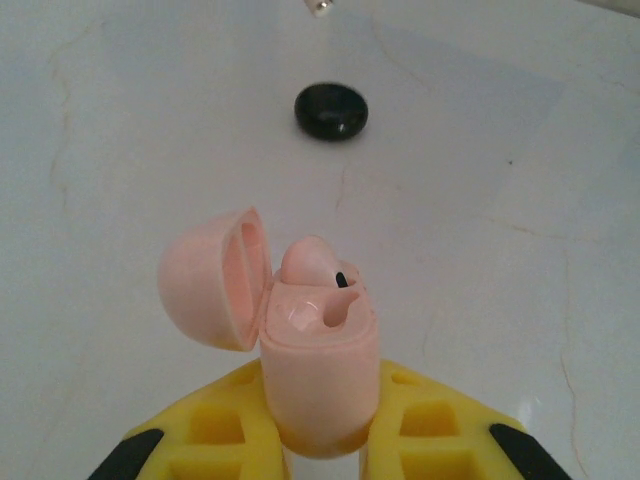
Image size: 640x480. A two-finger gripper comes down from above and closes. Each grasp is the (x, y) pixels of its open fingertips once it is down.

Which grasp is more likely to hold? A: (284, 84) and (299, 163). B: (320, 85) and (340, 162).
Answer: B

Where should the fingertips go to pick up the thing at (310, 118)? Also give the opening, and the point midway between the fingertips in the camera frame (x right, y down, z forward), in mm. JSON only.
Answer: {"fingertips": [[277, 112], [380, 127]], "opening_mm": 71, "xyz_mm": [6, -81, 267]}

